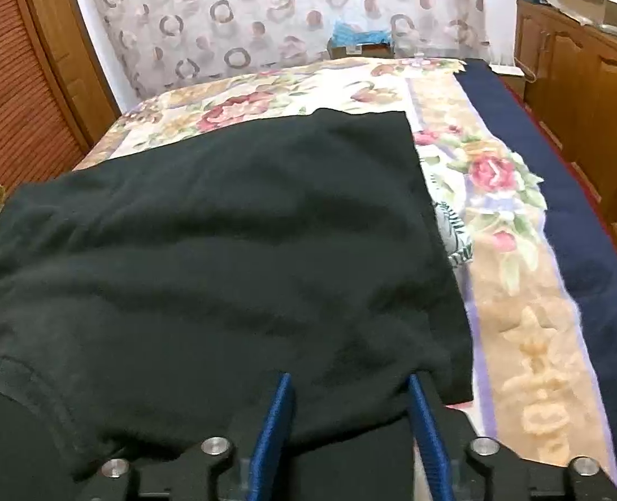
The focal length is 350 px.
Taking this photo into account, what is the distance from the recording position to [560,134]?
124.8cm

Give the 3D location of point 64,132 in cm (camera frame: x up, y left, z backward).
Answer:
(44.1, 86.7, -100.7)

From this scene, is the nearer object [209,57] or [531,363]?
[531,363]

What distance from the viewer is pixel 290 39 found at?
5.445ft

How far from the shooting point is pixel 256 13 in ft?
5.111

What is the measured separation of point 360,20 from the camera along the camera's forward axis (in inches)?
60.75

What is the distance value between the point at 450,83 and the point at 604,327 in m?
0.819

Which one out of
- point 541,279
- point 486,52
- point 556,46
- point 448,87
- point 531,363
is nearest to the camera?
point 531,363

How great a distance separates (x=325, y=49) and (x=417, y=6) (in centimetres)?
52.8

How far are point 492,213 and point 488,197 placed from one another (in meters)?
0.039

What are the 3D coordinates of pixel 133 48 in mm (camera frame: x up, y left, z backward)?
(1200, 1041, -1676)

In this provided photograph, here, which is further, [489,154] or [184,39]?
[184,39]

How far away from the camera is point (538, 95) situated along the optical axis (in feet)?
4.537

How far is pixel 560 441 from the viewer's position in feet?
0.928

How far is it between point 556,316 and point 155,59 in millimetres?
2182

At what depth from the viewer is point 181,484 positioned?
5.9 cm

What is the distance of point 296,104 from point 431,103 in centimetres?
35.7

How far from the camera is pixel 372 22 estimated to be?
1544mm

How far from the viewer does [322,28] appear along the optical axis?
1.602m

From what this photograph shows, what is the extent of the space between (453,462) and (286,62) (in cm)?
200.0

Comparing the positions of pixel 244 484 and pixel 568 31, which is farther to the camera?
pixel 568 31

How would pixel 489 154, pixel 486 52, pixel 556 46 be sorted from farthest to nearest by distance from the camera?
pixel 486 52
pixel 556 46
pixel 489 154

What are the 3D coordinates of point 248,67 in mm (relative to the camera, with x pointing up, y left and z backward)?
(1005, 345, -1778)
